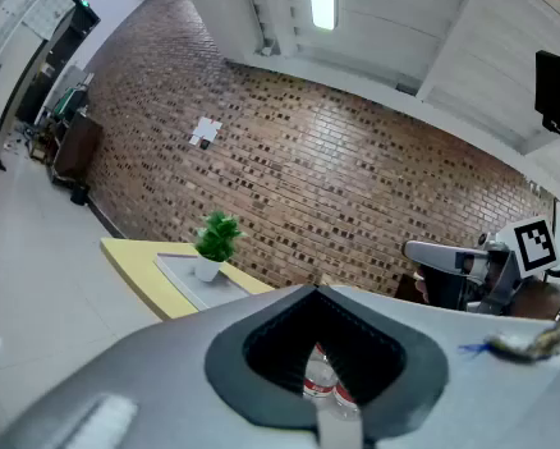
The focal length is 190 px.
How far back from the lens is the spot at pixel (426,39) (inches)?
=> 35.4 inches.
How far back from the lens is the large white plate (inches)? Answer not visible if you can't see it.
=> not visible
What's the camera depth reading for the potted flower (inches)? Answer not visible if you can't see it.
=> 32.1 inches.
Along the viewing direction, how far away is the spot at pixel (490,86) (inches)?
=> 33.0 inches.
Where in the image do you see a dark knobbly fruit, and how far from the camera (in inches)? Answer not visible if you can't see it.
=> not visible
